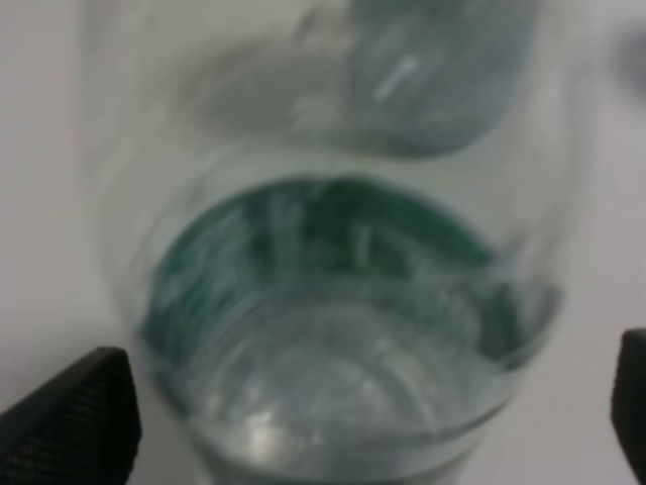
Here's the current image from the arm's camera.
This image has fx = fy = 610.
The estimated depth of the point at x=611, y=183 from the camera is 222 mm.
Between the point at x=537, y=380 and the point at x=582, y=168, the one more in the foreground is the point at x=537, y=380.
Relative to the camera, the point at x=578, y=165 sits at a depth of 229 mm.
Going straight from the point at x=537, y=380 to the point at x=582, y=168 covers 101 mm.
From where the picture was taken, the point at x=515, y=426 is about 150 mm away.
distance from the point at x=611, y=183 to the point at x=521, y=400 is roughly 105 mm
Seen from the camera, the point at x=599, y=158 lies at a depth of 232 mm.
